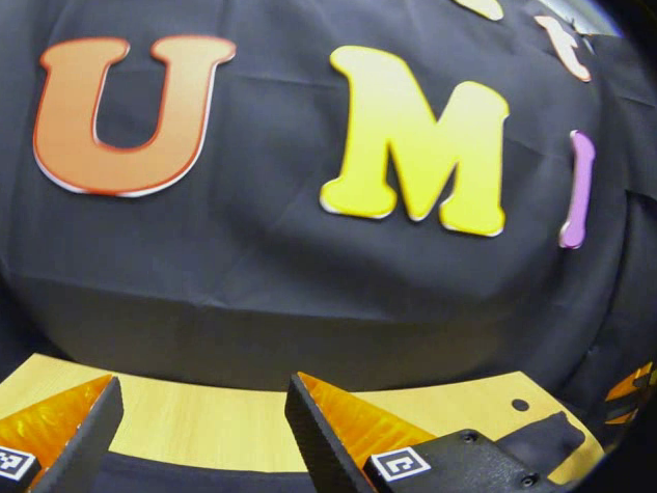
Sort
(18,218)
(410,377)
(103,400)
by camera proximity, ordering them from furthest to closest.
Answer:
(410,377), (18,218), (103,400)

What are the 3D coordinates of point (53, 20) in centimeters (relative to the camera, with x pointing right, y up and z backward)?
(-26.2, 30.1, -18.7)

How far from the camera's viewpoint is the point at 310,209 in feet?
0.983

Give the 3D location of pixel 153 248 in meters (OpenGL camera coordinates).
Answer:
(-0.154, -0.002, -0.264)

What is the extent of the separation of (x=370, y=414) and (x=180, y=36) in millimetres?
360

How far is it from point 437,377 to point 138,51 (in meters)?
0.558

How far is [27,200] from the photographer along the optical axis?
217mm

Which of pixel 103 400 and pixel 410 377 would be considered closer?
pixel 103 400

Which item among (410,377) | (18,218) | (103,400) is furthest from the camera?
(410,377)

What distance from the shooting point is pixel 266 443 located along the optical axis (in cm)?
24.1

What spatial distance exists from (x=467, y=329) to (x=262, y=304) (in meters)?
0.277

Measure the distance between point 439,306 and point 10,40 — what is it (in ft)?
1.983

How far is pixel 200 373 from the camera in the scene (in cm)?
30.8

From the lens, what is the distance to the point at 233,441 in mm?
232

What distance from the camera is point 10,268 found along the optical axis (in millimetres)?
225

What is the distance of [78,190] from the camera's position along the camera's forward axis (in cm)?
23.0

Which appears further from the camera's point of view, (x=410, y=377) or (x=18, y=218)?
(x=410, y=377)

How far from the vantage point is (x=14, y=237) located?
8.60 inches

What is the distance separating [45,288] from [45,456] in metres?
0.279

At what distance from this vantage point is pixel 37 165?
21.5 cm

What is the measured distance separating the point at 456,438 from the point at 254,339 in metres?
0.263

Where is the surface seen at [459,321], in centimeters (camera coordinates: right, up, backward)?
(17.3, -10.1, -39.2)

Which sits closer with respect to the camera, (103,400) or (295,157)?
(103,400)
